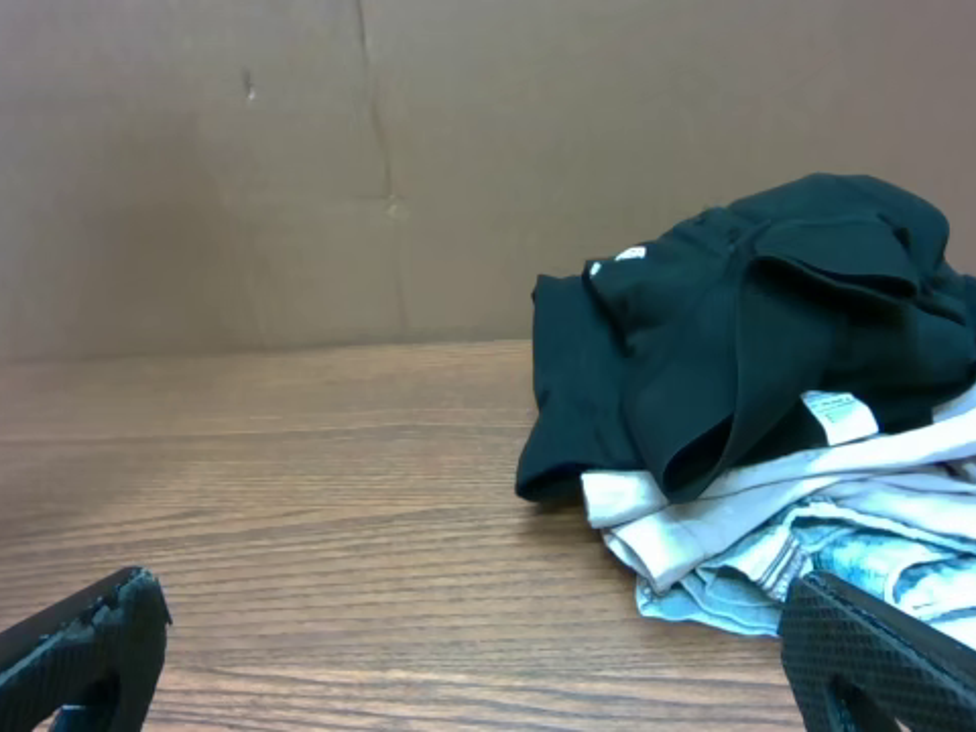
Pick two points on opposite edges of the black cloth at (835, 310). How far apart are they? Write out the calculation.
Real size: about 18.4 cm
Opposite edges: (623, 378), (956, 272)
Size in pixels = sqrt((956 - 623)^2 + (378 - 272)^2) = 349 px
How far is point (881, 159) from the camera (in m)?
0.554
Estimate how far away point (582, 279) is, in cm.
47.0
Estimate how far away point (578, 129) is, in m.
0.552
